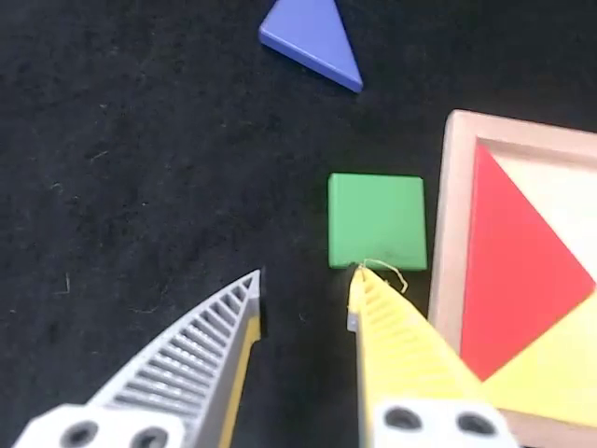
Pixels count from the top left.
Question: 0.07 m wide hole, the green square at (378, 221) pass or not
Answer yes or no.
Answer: Yes

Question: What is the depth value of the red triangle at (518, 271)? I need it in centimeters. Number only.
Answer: 15.4

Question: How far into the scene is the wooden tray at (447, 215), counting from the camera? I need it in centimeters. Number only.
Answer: 15.8

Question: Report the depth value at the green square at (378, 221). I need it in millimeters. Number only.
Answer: 155

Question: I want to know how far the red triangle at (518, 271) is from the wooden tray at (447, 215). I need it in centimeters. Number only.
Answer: 3.2

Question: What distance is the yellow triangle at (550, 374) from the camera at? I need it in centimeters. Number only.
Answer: 14.7

